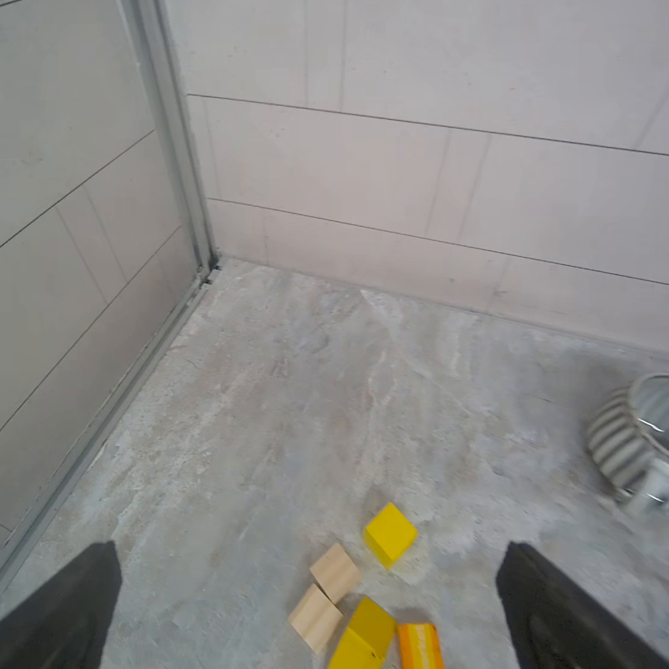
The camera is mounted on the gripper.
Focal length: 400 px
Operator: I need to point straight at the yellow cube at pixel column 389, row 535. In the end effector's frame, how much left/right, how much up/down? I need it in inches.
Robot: Right by 2.6 inches, down by 7.4 inches.
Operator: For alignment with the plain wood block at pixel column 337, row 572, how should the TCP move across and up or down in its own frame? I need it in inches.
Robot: Right by 1.0 inches, down by 8.4 inches.
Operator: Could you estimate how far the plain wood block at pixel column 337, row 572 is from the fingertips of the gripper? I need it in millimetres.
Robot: 258 millimetres.
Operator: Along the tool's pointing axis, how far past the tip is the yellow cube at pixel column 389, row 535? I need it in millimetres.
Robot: 155 millimetres.
